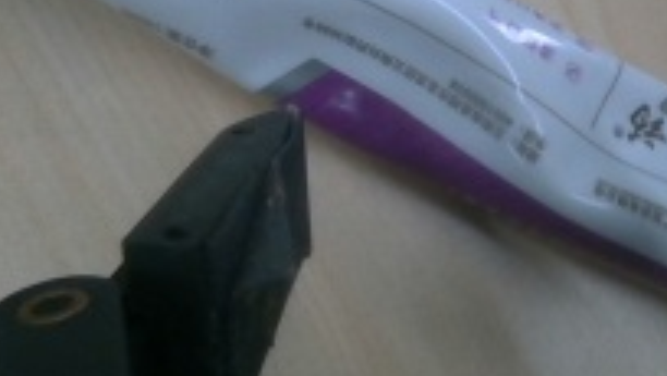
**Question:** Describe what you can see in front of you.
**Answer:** A white, tube-like package with a purple stripe and small printed text lies across a light wood-look surface. A black gripper finger reaches in from the lower left, with its tip close to the package's edge.

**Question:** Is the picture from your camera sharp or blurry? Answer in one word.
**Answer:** Blurry

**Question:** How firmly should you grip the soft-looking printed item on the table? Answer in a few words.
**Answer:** Gently, to avoid squeezing it

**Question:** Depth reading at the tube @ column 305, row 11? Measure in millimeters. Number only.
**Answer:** 120

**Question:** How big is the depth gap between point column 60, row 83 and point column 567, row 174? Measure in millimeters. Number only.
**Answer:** 24

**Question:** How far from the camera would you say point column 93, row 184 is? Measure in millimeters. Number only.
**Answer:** 141

